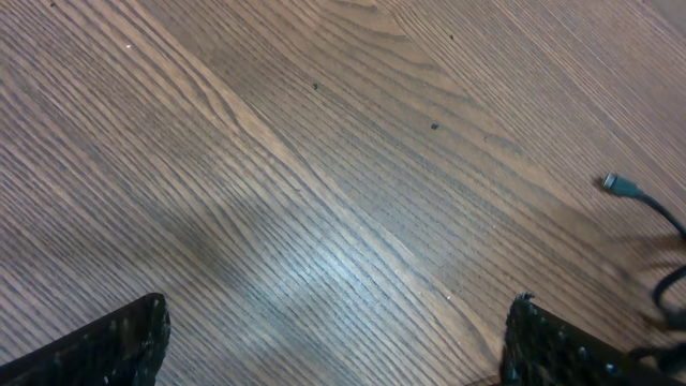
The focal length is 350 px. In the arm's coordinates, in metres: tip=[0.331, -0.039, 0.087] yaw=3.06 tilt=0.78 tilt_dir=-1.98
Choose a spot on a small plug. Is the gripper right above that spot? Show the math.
Small plug: at (620, 187)
Spot straight below the gripper: (287, 304)
Offset right in the picture ~ 0.256 m
Offset up in the picture ~ 0.086 m
Picture right, in the arm's axes = (cos(yaw), sin(yaw)) = (cos(3.06), sin(3.06)) = (-0.997, 0.082)
Picture up, in the arm's axes = (-sin(yaw), cos(yaw)) = (-0.082, -0.997)
Move = offset right * picture right + offset up * picture up = 0.256 * (-0.997, 0.082) + 0.086 * (-0.082, -0.997) = (-0.262, -0.065) m
Target = tip + move = (0.331, -0.039) + (-0.262, -0.065) = (0.069, -0.104) m
Distance to move = sqrt((-0.262)**2 + (-0.065)**2) = 0.270 m
Lined up (within 0.02 m)? 0.270 >= 0.02, so no
